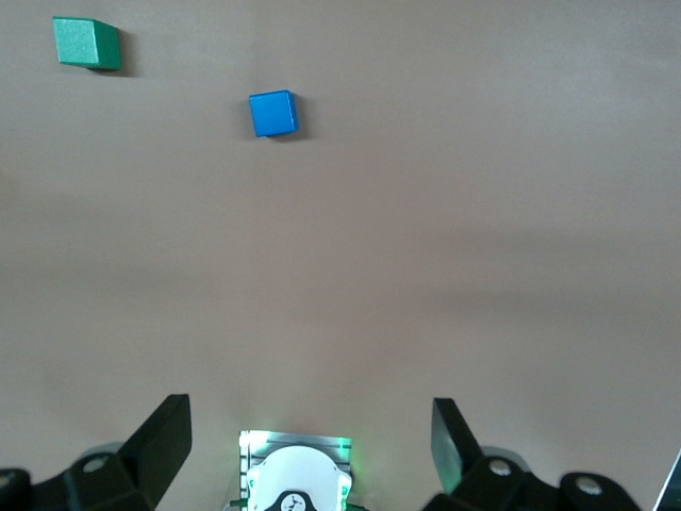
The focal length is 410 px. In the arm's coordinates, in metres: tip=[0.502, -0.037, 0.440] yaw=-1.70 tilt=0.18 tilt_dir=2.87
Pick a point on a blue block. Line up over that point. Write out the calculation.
Blue block: pixel (272, 109)
Going straight down, the gripper lands at: (340, 208)
Gap right in the image ≈ -0.081 m
Gap up in the image ≈ 0.133 m
Image right, in the arm's axes = (cos(yaw), sin(yaw)) = (cos(-1.70), sin(-1.70)) = (-0.129, -0.992)
Image up, in the arm's axes = (-sin(yaw), cos(yaw)) = (0.992, -0.129)
Move = gap right × image right + gap up × image up = -0.081 × (-0.129, -0.992) + 0.133 × (0.992, -0.129) = (0.142, 0.063) m
Goal = tip + move = (0.502, -0.037) + (0.142, 0.063) = (0.644, 0.026) m
Distance to move = √(0.142² + 0.063²) = 0.155 m
Already lined up (within 0.02 m)? 0.155 ≥ 0.02, so no
